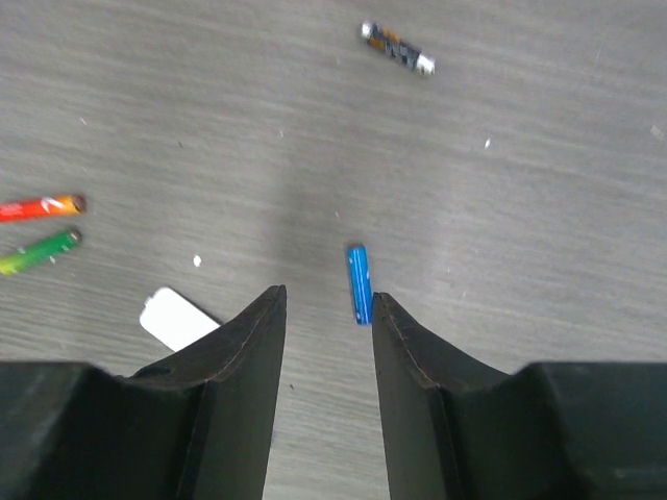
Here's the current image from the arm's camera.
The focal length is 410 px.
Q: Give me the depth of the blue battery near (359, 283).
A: About 0.22 meters.
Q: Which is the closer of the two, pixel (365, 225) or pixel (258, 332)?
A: Pixel (258, 332).
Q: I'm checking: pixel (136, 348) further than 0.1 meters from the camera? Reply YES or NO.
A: YES.
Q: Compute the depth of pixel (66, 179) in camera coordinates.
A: About 0.22 meters.
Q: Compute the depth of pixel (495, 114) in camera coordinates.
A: About 0.22 meters.
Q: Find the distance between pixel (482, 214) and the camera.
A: About 0.23 meters.
